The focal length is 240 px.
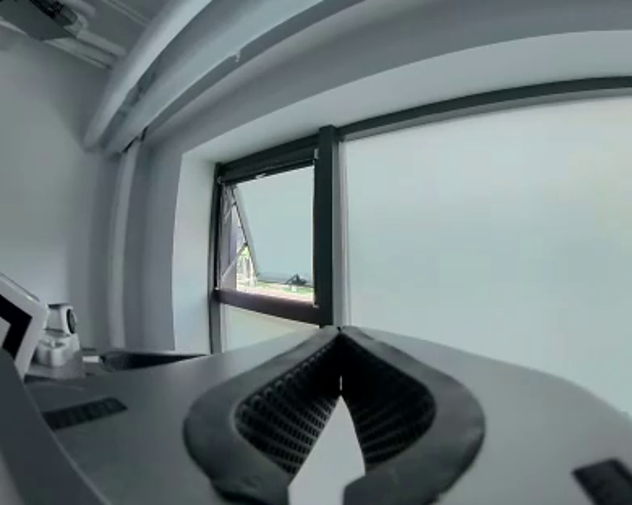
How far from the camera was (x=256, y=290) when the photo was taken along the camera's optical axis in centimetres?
170.5

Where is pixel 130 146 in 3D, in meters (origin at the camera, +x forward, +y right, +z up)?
(1.528, -1.438, 0.740)

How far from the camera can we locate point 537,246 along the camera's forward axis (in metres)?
0.665

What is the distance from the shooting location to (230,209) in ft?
5.255

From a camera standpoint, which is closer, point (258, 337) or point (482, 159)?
point (482, 159)

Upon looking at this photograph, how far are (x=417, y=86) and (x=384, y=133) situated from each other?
288 mm

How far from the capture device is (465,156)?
0.779 meters

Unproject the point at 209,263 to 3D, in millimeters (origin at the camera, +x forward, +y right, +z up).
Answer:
(1547, -681, -81)

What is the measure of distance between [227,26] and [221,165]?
3.235 ft

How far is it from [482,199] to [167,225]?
5.450ft

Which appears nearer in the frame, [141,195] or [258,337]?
[258,337]

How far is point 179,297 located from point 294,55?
1.416m

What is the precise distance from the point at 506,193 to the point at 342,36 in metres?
0.845

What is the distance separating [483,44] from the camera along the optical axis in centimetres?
43.6

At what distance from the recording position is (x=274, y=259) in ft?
5.365

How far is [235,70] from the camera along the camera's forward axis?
0.900 metres

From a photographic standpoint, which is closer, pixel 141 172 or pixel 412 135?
pixel 412 135

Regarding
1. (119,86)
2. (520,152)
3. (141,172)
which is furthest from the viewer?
(141,172)

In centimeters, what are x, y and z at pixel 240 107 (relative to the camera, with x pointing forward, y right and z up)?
(101.0, -37.1, 66.9)

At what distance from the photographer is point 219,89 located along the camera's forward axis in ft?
3.414

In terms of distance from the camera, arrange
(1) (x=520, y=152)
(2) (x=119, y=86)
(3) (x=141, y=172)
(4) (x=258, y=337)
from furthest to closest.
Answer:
(3) (x=141, y=172) > (4) (x=258, y=337) > (2) (x=119, y=86) > (1) (x=520, y=152)

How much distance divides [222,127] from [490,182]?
1225mm

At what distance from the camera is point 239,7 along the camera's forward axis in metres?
0.553
